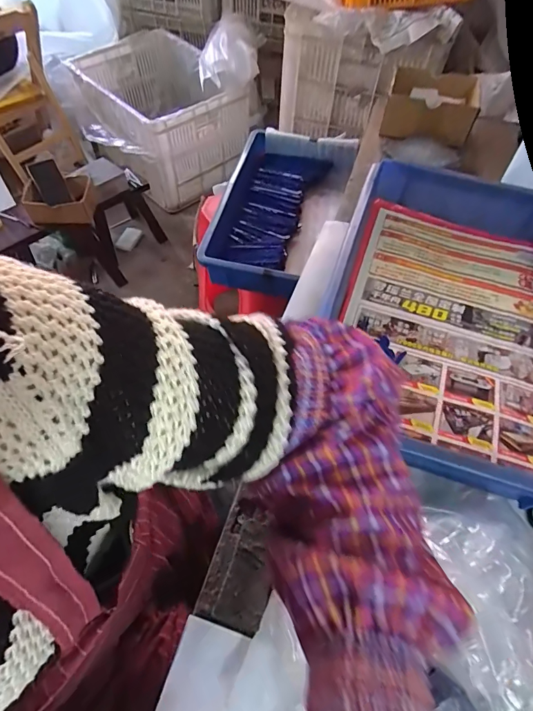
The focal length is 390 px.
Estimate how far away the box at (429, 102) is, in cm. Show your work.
Edge pixels: (386, 101), (479, 113)
Actual size ≈ 17.8 cm
Size in pixels = sqrt((479 - 386)^2 + (113 - 101)^2) = 94 px
Distance from the camera = focal length * actual size / size in pixels = 390 * 17.8 / 94 = 73.9 cm
